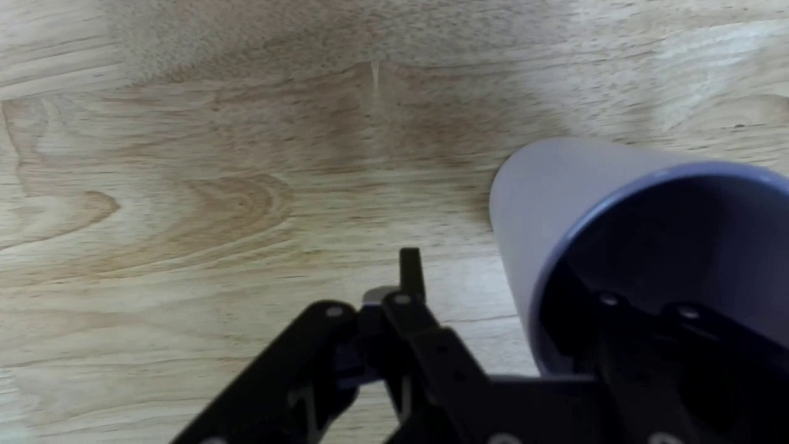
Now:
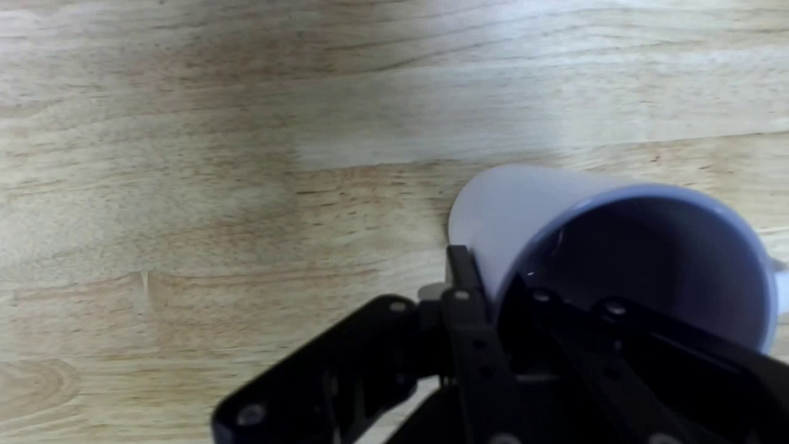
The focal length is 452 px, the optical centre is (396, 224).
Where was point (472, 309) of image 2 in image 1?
on the gripper
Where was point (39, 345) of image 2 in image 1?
[244, 158]
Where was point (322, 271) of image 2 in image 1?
[588, 56]
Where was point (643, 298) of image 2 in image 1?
moved
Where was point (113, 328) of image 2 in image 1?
[333, 135]
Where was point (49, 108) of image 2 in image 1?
out of view
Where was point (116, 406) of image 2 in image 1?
[332, 229]
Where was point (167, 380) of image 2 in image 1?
[394, 196]
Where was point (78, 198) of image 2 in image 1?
out of view
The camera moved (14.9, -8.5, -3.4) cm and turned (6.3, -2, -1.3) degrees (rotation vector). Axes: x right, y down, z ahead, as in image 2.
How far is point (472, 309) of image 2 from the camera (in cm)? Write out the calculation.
In image 1: it moves with the camera, so can't triangulate
Depth ≈ 12.1 cm
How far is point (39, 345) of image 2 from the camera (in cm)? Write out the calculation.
In image 1: (244, 158)
Lens distortion: small
Corrected for the turn = (244, 158) rotated by (-6.3, 2, 1.3) degrees = (264, 205)
Shift in x = 264 − 39 = 225 px
Pixels from centre = 264 − 396 = -132 px
Depth = (focal length × move right − pixels from centre × move ahead) / shift = (452 × 14.9 − (-132) × (-3.4)) / 225 = (6734.8 − 448.8) / 225 = 6286 / 225 = 27.9 cm
